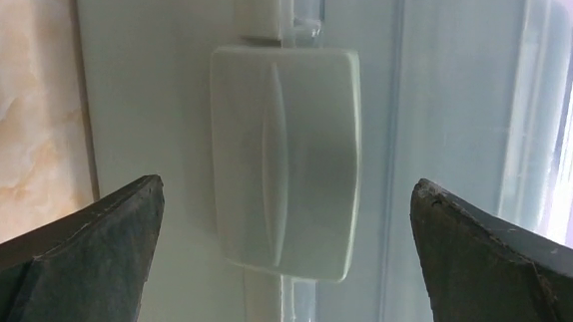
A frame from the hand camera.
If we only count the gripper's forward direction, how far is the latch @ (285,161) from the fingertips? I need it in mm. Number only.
14
